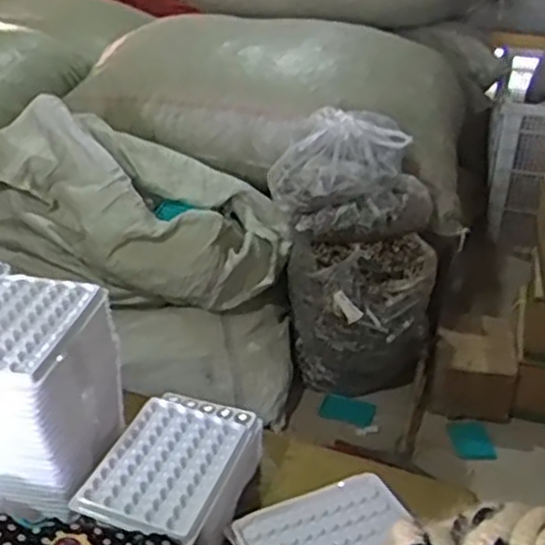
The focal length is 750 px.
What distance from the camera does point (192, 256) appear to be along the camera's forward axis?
5.681 ft

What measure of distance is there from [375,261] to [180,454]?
1.240 meters

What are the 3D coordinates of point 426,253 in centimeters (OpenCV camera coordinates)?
(35.8, -4.3, 175.2)

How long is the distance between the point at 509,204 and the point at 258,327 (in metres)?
1.357

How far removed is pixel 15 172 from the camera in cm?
175.1

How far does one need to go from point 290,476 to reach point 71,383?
8.16 inches

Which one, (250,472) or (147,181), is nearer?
(250,472)

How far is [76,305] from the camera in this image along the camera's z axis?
0.572 metres

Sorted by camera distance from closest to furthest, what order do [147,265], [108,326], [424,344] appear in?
[108,326]
[147,265]
[424,344]

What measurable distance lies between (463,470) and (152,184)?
1.064 metres

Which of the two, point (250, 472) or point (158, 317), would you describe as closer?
point (250, 472)

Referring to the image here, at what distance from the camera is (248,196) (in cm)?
201.5

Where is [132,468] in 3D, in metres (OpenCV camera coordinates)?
(-0.105, 0.147, 0.561)

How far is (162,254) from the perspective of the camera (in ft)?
5.637

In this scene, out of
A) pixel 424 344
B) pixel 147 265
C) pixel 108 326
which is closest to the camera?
pixel 108 326

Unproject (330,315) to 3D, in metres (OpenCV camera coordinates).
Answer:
(0.133, 0.100, 1.723)

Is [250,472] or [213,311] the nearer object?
[250,472]

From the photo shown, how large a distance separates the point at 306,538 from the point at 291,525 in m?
0.016

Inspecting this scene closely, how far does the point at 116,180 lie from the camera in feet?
5.773

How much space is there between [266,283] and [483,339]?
1.964ft

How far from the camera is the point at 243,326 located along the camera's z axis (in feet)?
5.995

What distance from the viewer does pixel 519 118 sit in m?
2.764

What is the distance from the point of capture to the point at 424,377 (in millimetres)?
1942
